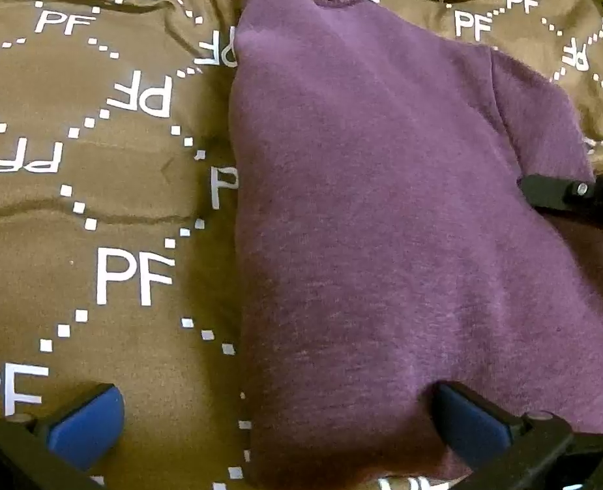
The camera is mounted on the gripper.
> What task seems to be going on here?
Folding or handling a garment
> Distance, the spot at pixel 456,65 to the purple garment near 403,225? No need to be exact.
16 centimetres
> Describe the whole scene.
A purple garment lies on a brown cloth printed with white PF letters and dotted lines of small white squares. Two black gripper fingers with blue pads come in from the bottom of the view, one over the brown cloth and one by the garment. Another dark piece with a screw or bolt on it reaches in from the right edge.
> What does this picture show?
It shows a purple piece of clothing on a brown PF-patterned cloth, with a gripper's blue-padded fingers at the bottom.
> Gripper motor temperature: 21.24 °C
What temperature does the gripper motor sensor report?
The gripper motor temperature is 21.24 °C.
